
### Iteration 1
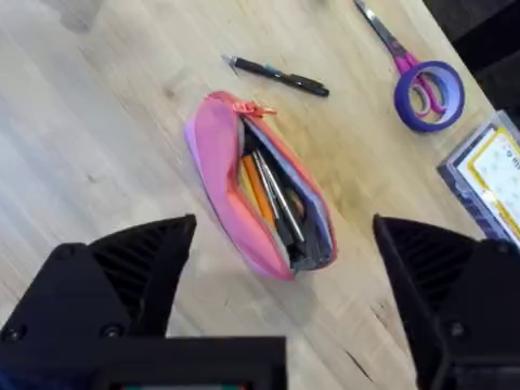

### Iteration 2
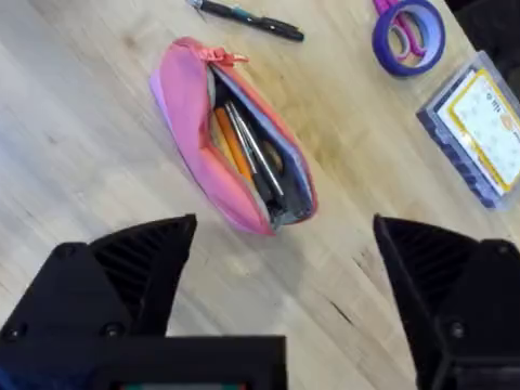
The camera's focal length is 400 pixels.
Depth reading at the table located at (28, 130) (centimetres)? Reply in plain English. The camera is separated from the table located at (28, 130) by 40.2 cm.
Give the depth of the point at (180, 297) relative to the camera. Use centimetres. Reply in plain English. The estimated depth of the point at (180, 297) from the camera is 44.7 cm.
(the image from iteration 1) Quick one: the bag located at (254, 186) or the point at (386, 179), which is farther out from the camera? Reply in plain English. Between the point at (386, 179) and the bag located at (254, 186), the greater distance from the camera belongs to the point at (386, 179).
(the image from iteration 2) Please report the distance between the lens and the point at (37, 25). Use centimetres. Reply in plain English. The depth of the point at (37, 25) is 40.5 cm.
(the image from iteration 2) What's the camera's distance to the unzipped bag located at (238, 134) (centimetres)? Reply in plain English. Seen from the camera, the unzipped bag located at (238, 134) lies at a depth of 43.0 cm.
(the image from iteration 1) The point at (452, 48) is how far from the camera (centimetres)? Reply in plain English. The estimated depth of the point at (452, 48) from the camera is 58.8 cm.
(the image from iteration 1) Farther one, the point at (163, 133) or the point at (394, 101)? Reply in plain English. Depth comparison of the point at (163, 133) and the point at (394, 101): the farther is the point at (394, 101).
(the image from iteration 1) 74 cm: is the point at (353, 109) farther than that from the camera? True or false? False
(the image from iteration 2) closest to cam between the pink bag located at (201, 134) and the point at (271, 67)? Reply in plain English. Between the pink bag located at (201, 134) and the point at (271, 67), the one that comes first in depth is the pink bag located at (201, 134).
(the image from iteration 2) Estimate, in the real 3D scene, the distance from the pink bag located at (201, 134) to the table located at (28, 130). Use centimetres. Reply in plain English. Taking depth into account, the pink bag located at (201, 134) and the table located at (28, 130) are 17.6 cm apart.
